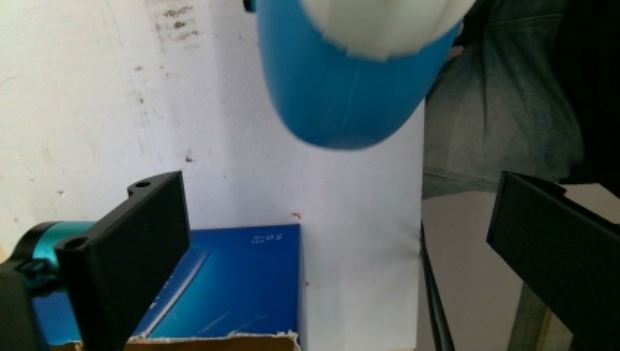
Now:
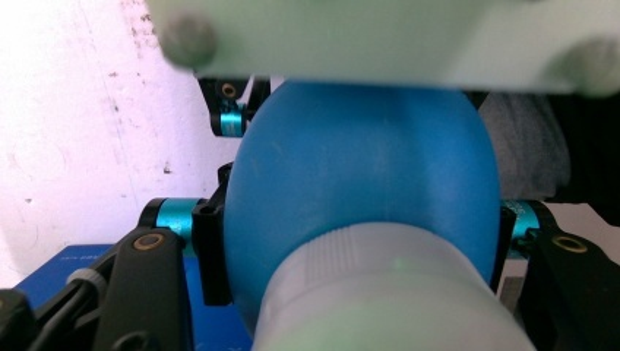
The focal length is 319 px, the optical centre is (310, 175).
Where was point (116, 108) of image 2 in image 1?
[141, 100]
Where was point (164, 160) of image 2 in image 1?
[186, 148]
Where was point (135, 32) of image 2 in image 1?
[158, 28]
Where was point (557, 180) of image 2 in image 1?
[571, 159]
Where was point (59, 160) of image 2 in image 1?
[88, 152]
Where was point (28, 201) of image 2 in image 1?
[60, 193]
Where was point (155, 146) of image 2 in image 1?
[178, 136]
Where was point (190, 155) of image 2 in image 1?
[211, 143]
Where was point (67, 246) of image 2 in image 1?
hidden
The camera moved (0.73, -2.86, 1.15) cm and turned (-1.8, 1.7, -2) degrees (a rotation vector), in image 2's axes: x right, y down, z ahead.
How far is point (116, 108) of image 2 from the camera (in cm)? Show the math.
Match in image 1: (141, 100)
Lens distortion: small
With the camera's turn undone = (141, 100) rotated by (1.8, -1.7, 2) degrees = (130, 82)
Disparity in y = 82 - 108 = -26 px
Pixels from centre = 82 - 175 = -93 px
Depth = (focal length · move down - pixels from centre · move ahead) / disparity = (319 · (-2.86) - (-93) · 1.15) / (-26) = (-912.34 - (-106.95)) / (-26) = -805.39 / (-26) = 31.0 cm
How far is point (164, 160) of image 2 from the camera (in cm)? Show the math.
Match in image 1: (186, 148)
Lens distortion: small
With the camera's turn undone = (186, 148) rotated by (1.8, -1.7, 2) degrees = (176, 133)
Disparity in y = 133 - 160 = -27 px
Pixels from centre = 133 - 175 = -42 px
Depth = (focal length · move down - pixels from centre · move ahead) / disparity = (319 · (-2.86) - (-42) · 1.15) / (-27) = (-912.34 - (-48.3)) / (-27) = -864.04 / (-27) = 32.0 cm
